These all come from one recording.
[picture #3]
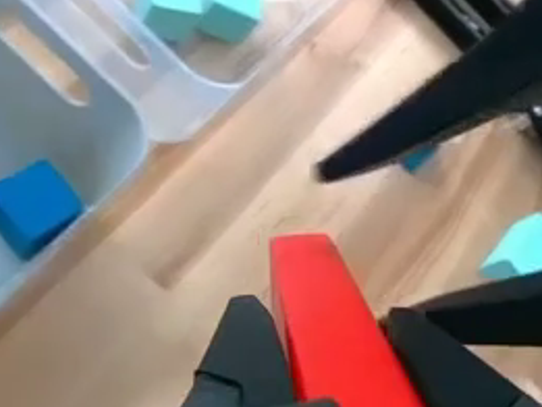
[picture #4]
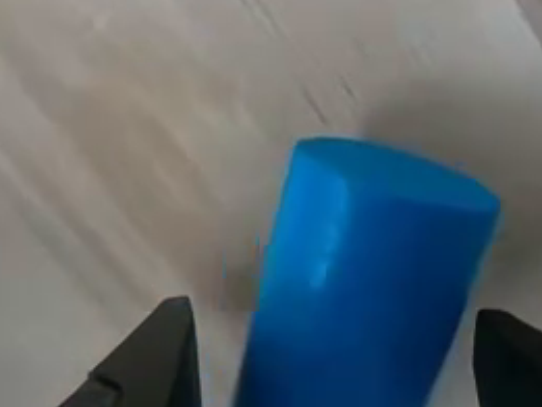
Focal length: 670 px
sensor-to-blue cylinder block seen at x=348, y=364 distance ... 8.9 cm
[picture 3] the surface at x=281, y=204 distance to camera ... 41.0 cm
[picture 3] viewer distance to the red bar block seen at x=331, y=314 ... 10.1 cm
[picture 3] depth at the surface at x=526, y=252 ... 45.1 cm
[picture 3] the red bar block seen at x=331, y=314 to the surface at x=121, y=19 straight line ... 25.8 cm
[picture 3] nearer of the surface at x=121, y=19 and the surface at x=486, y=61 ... the surface at x=486, y=61
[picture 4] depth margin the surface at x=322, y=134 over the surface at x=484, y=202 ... 2.1 cm
